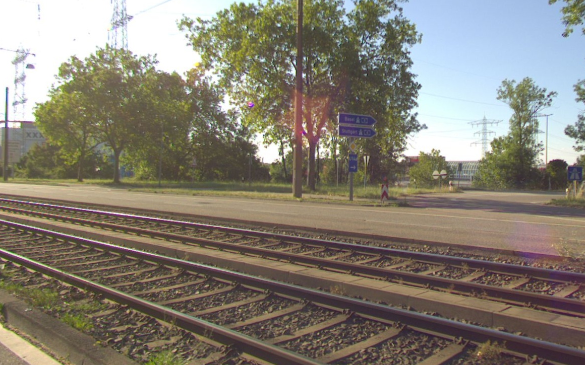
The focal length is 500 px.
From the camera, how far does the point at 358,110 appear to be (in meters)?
27.5

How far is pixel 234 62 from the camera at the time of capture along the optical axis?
96.3 feet

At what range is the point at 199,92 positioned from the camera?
75059 millimetres

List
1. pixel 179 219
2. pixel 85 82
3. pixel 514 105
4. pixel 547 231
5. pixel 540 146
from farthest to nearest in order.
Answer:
pixel 540 146 > pixel 514 105 > pixel 85 82 > pixel 179 219 > pixel 547 231

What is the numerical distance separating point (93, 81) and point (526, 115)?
2070 inches

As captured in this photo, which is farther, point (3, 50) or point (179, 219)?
point (3, 50)

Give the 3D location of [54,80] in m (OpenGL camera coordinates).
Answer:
(-23.21, 9.88, -52.50)

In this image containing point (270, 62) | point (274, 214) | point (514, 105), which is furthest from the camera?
point (514, 105)

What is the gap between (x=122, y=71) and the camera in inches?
2127

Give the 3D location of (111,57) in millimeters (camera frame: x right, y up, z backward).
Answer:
(-18184, 12522, -53441)

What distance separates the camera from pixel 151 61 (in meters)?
55.2

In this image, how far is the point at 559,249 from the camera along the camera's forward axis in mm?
8879

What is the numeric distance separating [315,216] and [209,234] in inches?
217

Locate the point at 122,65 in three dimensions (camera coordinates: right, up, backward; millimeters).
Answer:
(-17208, 11763, -53604)

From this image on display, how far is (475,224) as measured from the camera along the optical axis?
14.7 metres

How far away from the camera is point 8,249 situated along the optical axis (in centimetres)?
1084

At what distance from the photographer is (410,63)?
98.2 feet

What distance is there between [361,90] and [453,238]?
20272 mm

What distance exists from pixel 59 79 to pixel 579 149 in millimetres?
60934

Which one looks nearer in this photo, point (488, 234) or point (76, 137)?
point (488, 234)

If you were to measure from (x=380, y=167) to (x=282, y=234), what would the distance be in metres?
51.2

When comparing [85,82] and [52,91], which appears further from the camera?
[52,91]

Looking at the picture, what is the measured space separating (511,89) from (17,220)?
5926cm
